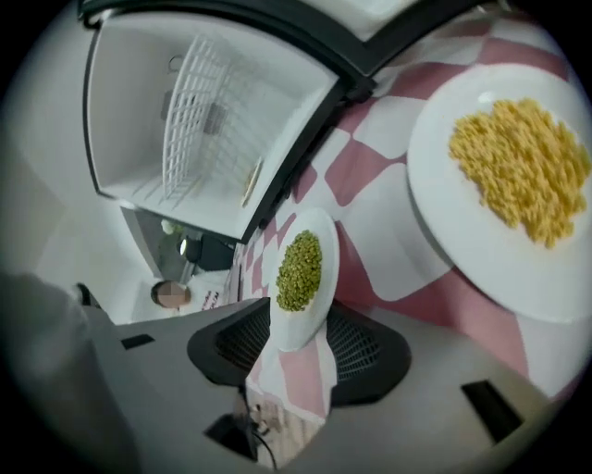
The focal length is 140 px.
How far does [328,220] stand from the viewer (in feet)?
0.416

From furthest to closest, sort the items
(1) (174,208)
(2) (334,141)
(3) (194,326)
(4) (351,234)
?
(1) (174,208), (2) (334,141), (4) (351,234), (3) (194,326)

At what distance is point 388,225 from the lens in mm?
92

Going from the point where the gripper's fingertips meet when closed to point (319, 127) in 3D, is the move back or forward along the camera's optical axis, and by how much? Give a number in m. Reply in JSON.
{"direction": "forward", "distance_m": 0.076}

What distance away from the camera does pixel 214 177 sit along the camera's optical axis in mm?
410

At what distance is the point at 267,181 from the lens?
0.247 meters

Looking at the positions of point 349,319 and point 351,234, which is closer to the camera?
point 349,319

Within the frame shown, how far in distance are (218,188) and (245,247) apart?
0.766 feet

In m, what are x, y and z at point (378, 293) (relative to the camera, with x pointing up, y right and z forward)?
(-0.041, 0.056, 0.083)

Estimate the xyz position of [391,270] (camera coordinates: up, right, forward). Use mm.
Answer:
(-25, 63, 81)

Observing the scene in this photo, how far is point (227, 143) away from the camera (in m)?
0.345

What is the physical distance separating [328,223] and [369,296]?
2.74 inches

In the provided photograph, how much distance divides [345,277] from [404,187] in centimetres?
8.5

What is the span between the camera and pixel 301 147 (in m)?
0.205

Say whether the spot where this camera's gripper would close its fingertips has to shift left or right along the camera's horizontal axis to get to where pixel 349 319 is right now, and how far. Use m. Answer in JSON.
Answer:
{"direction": "right", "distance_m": 0.035}

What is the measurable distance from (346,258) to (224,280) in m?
1.151

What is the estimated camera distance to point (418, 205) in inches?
2.66

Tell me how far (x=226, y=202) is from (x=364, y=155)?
0.381 meters

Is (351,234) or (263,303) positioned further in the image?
(351,234)

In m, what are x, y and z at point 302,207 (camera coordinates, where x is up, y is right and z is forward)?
(0.040, 0.009, 0.215)

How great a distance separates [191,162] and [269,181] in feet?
1.048

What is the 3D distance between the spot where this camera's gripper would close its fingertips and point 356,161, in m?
0.155

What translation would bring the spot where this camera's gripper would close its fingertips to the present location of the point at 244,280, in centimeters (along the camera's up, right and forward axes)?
(-8.7, -14.8, 28.8)

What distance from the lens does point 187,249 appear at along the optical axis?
116.1 centimetres

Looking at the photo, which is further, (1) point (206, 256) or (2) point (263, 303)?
(1) point (206, 256)

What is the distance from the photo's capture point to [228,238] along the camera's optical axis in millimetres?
340

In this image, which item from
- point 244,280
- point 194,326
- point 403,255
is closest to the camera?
point 194,326
